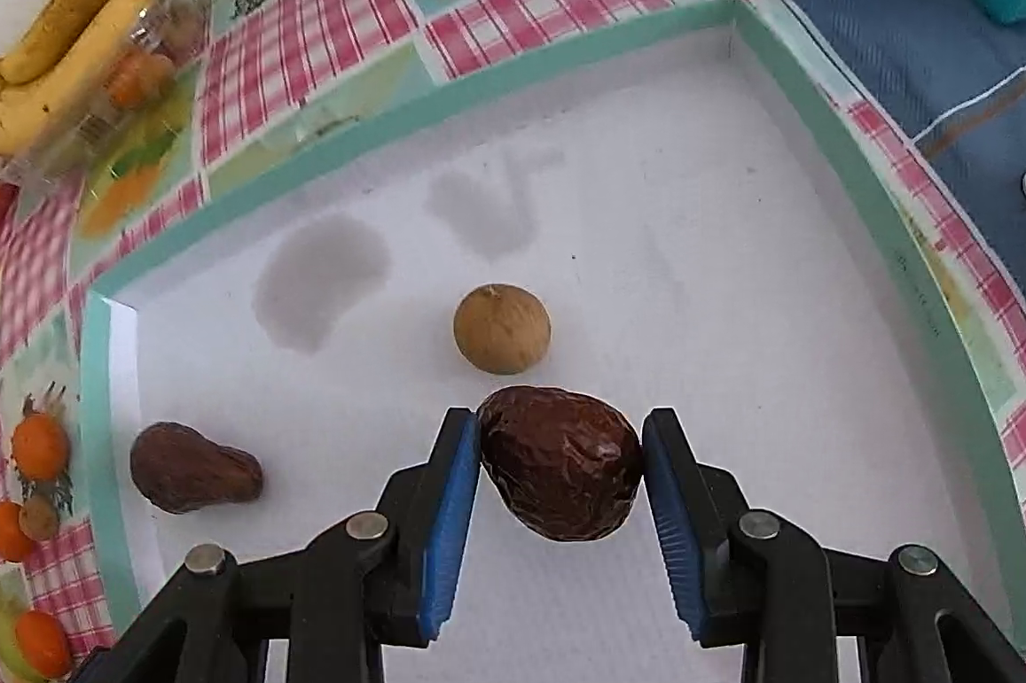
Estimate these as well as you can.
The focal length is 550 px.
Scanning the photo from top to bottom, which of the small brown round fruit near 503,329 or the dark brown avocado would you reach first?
the small brown round fruit
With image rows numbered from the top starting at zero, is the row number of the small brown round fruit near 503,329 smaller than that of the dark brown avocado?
yes
